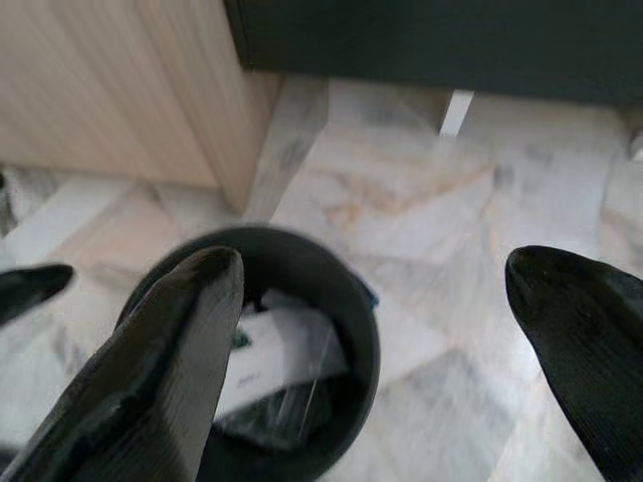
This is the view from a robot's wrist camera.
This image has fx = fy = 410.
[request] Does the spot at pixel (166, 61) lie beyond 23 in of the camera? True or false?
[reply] False.
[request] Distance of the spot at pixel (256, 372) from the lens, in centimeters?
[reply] Somewhere near 49 cm.
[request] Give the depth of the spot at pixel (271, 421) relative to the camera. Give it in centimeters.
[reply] I'd estimate 53 cm.
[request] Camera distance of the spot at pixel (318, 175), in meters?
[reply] The camera is 0.82 m from the spot at pixel (318, 175).
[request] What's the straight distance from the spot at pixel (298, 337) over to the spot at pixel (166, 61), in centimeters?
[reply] About 38 cm.
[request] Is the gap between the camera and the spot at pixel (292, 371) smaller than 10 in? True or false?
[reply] False.
